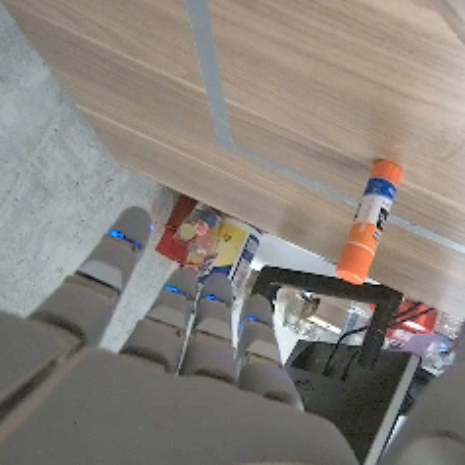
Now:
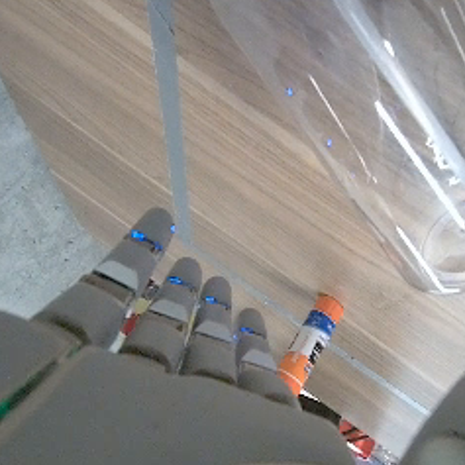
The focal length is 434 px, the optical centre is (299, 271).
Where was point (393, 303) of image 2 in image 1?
[458, 146]
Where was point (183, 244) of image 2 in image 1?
[222, 147]
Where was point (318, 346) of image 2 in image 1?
[383, 211]
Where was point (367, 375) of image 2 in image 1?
[431, 240]
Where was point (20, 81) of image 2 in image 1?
[27, 5]
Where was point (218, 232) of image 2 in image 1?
[259, 121]
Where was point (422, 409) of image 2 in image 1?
out of view
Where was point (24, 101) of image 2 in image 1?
[35, 29]
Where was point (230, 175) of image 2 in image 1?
[266, 46]
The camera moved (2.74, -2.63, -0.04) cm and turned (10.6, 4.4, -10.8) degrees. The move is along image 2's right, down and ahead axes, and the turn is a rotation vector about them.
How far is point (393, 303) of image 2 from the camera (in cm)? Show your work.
Same point in image 1: (458, 146)
Lens distortion: small, but non-square pixels can throw off triangulation
Estimated depth ≈ 34.4 cm
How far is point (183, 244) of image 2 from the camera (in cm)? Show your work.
Same point in image 1: (222, 147)
Lens distortion: small, but non-square pixels can throw off triangulation
Estimated depth ≈ 51.1 cm
